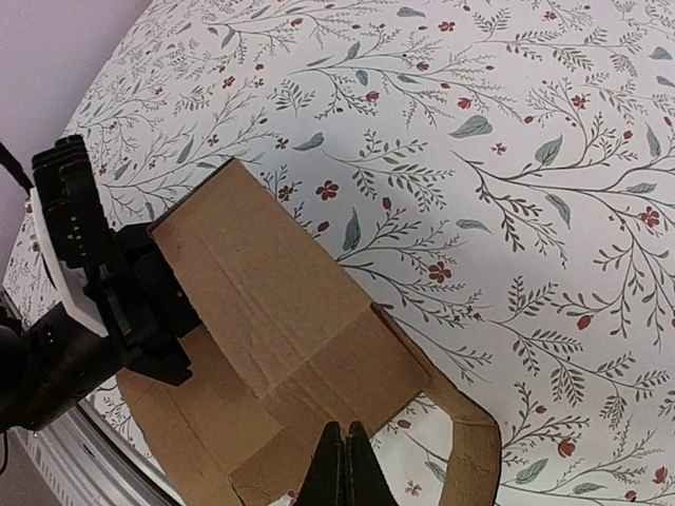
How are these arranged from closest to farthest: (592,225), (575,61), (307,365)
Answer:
(307,365) < (592,225) < (575,61)

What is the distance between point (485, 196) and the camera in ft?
0.758

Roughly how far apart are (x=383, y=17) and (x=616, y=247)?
30.1 cm

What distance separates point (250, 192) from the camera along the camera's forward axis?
0.167 meters

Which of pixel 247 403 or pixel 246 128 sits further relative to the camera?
pixel 246 128

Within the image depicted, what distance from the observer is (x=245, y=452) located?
22.0 centimetres

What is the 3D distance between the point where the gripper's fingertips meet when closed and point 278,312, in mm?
59

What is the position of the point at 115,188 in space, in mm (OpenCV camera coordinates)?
(-268, -75, 371)

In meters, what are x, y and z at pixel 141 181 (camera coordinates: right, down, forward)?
(-0.219, -0.077, 0.354)

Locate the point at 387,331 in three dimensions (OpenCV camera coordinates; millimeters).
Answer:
(19, 31, 137)

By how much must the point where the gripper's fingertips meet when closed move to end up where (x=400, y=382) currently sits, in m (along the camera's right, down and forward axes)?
(0.024, 0.001, 0.045)

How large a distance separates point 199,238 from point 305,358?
77 millimetres

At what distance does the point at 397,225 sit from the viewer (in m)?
0.246

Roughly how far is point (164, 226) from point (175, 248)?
0.018 meters

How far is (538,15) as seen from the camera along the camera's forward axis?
0.259m

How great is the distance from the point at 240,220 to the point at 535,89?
9.74 inches

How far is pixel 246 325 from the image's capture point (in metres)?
0.138

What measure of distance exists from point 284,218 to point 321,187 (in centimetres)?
12.3

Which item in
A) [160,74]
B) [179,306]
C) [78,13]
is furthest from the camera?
[78,13]

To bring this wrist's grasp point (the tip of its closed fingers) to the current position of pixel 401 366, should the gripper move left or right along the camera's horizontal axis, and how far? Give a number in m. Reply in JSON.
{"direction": "right", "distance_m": 0.024}

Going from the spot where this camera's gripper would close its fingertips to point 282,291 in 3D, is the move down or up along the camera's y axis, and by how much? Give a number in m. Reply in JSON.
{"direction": "up", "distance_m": 0.036}

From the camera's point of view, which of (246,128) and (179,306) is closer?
(179,306)

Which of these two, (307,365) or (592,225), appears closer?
(307,365)

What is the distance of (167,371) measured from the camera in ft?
0.585

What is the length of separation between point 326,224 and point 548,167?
16.9cm

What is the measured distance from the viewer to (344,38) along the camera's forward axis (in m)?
0.319

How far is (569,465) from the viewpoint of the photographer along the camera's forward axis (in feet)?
0.536
